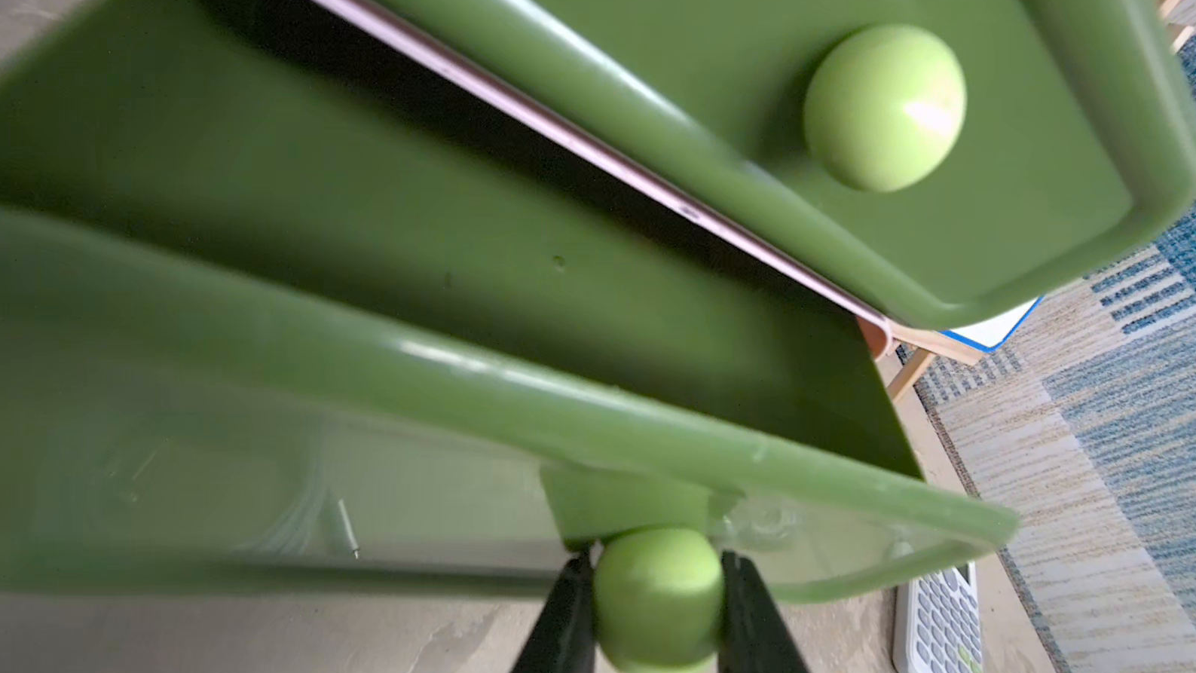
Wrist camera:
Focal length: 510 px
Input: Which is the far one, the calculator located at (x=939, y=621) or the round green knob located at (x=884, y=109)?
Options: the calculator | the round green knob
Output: the calculator
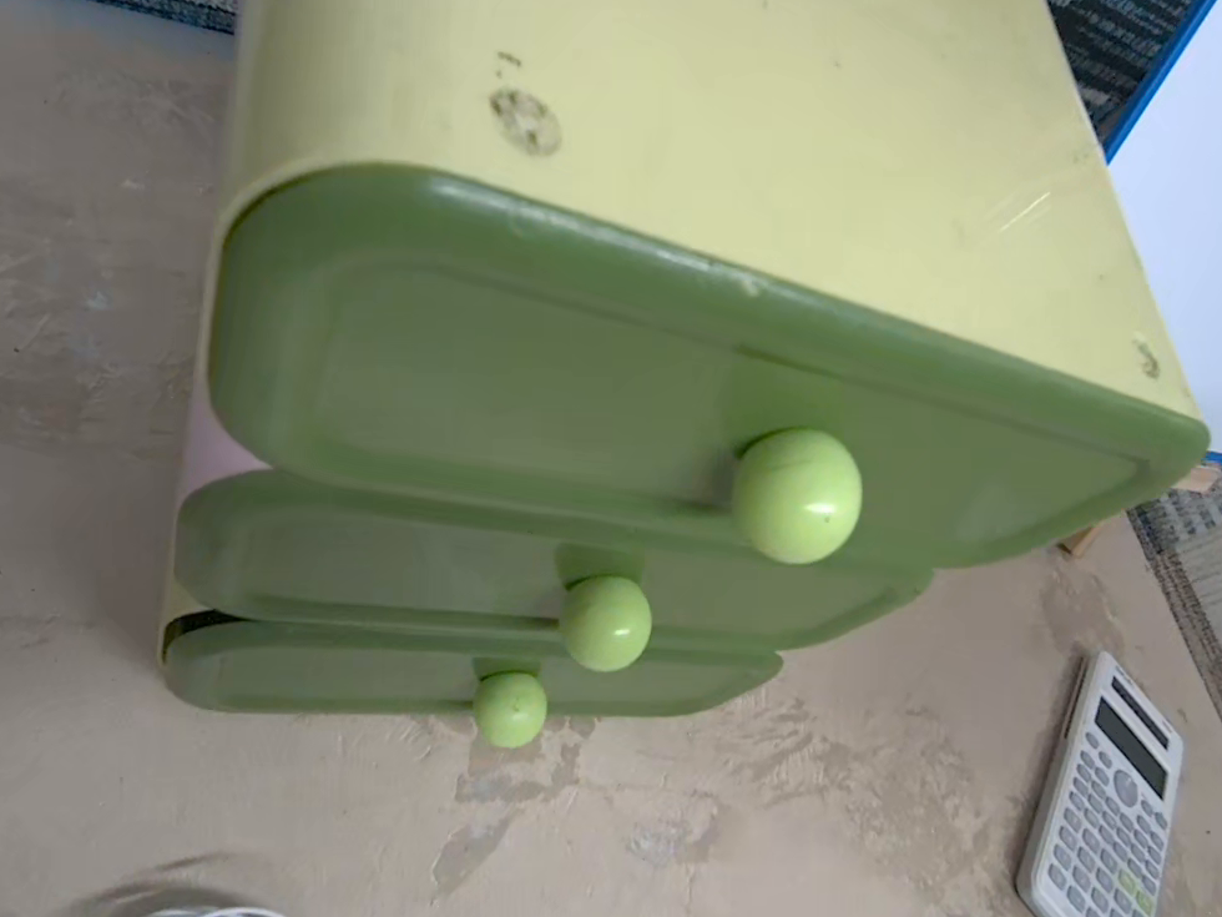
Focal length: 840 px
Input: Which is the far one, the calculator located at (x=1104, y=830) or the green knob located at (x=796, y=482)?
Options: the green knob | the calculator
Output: the calculator
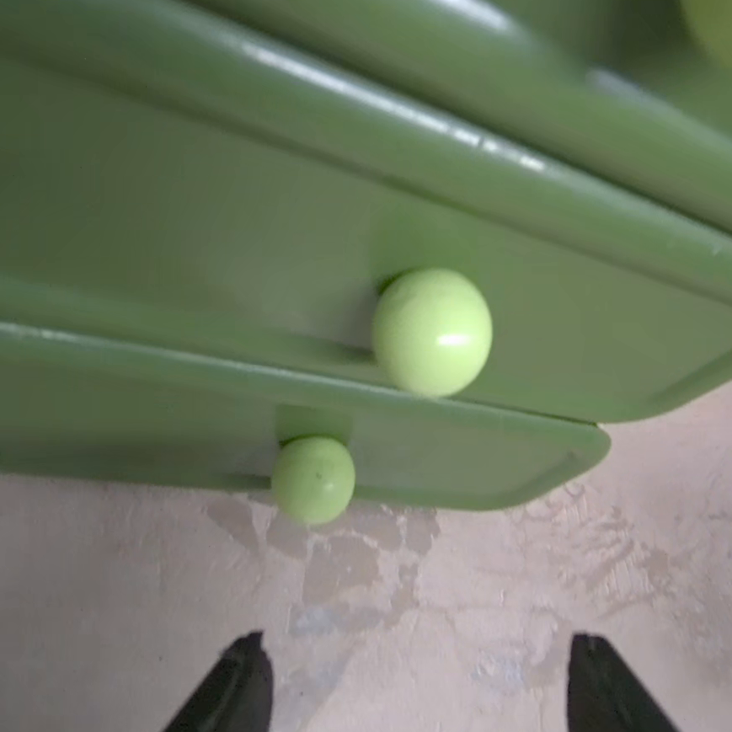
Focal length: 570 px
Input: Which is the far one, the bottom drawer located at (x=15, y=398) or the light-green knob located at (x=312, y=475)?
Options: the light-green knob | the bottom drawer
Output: the light-green knob
